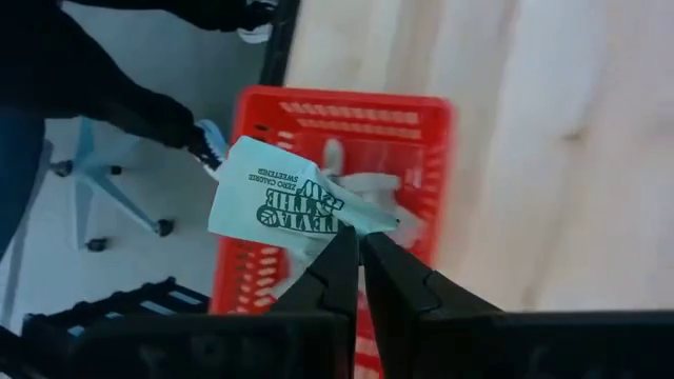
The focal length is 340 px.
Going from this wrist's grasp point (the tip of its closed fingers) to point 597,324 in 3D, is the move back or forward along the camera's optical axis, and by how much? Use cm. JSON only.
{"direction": "back", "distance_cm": 7.5}

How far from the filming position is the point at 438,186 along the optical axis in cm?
15.7

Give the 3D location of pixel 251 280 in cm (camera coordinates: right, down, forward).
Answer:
(-5.2, 5.8, 21.3)

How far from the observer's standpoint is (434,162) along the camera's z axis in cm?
17.9

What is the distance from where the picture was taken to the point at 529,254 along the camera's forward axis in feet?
0.63

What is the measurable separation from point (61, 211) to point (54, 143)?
0.975 feet

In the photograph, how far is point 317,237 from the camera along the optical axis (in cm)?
11.2

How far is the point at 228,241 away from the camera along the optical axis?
19.1 centimetres

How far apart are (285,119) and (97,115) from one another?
0.79m

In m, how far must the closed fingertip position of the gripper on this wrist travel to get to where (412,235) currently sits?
0.09

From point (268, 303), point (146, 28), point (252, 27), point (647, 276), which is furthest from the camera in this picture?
point (146, 28)

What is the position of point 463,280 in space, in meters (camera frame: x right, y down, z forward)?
(0.076, 0.055, 0.202)

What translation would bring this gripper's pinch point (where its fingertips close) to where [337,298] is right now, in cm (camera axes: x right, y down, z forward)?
(-1.0, 0.2, -4.6)

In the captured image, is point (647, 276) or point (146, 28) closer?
point (647, 276)

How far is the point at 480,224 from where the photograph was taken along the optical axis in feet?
0.65

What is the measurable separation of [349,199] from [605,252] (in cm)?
15.8

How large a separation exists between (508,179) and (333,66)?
13.1 cm

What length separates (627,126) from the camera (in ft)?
0.58

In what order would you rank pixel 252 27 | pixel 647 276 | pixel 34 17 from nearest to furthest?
pixel 647 276 < pixel 34 17 < pixel 252 27

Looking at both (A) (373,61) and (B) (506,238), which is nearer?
(B) (506,238)

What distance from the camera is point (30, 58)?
61.1 centimetres

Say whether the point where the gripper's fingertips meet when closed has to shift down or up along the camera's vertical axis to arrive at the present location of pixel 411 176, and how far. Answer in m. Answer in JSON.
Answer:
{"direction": "up", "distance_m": 0.025}

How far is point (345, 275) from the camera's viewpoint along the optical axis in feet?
0.24

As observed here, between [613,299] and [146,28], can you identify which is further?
[146,28]

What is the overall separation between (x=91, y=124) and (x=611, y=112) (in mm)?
1538

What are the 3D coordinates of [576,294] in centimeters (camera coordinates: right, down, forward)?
(13.1, 5.8, 18.3)

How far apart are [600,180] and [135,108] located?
956 mm
